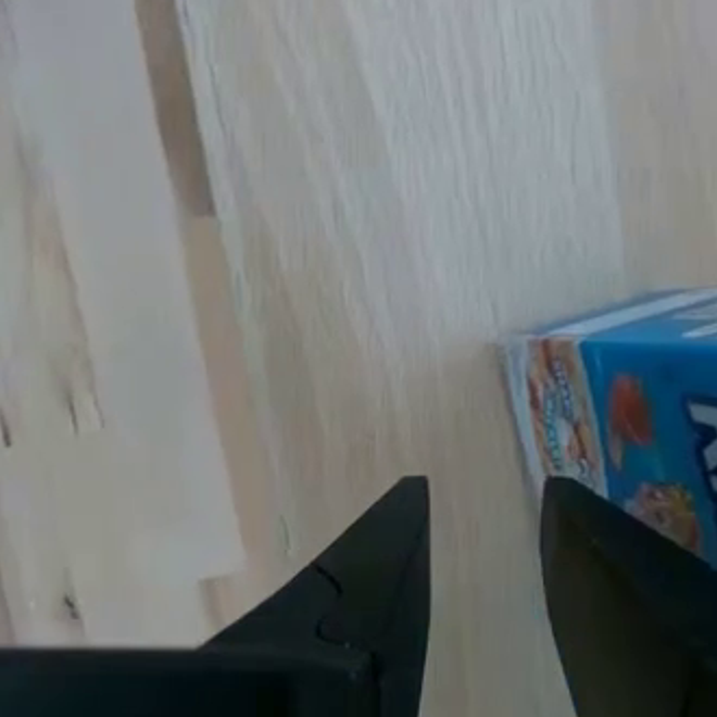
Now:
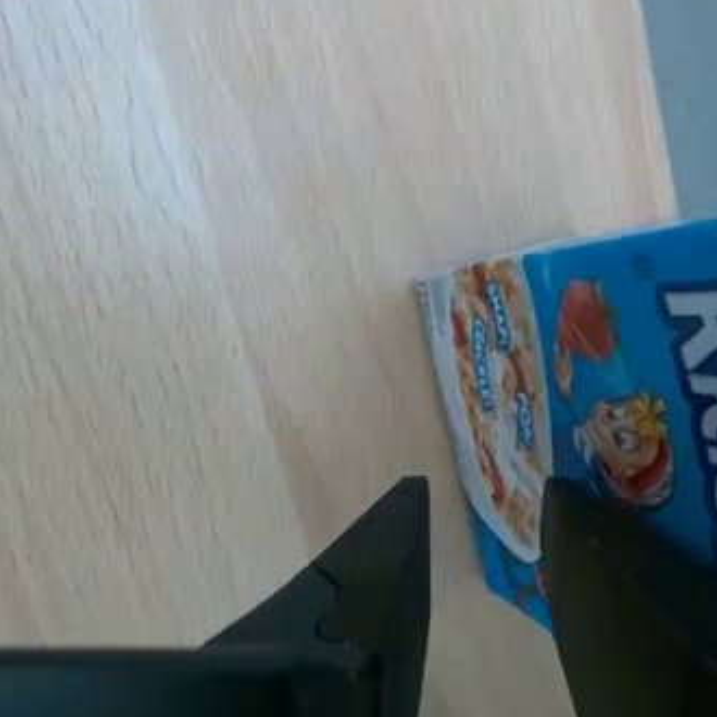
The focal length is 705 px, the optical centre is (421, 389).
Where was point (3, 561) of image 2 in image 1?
[431, 448]
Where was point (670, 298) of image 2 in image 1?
moved
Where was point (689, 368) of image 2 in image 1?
moved
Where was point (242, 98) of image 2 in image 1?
[653, 104]
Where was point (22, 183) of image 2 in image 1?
[489, 159]
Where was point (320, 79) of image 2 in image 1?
[713, 92]
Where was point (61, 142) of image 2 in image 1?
[520, 130]
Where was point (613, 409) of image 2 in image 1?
moved
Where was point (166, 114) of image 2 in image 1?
[596, 113]
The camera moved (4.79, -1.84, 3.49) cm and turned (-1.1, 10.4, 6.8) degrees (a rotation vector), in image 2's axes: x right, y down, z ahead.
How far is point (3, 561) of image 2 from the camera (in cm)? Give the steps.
Match in image 1: (431, 448)
Lens distortion: small
Without the rotation = (431, 448) rotated by (1.1, -10.4, -6.8) degrees = (309, 441)
Disparity in x = 309 - 3 = 306 px
Pixels from centre = 309 - 421 = -112 px
Depth = (focal length × move right - pixels from centre × move ahead) / disparity = (705 × 4.79 - (-112) × 3.49) / 306 = (3376.95 - (-390.88)) / 306 = 3767.83 / 306 = 12.3 cm
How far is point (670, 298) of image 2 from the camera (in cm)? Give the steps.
Match in image 1: it moved, so can't triangulate
Depth by eye ≈ 8.1 cm
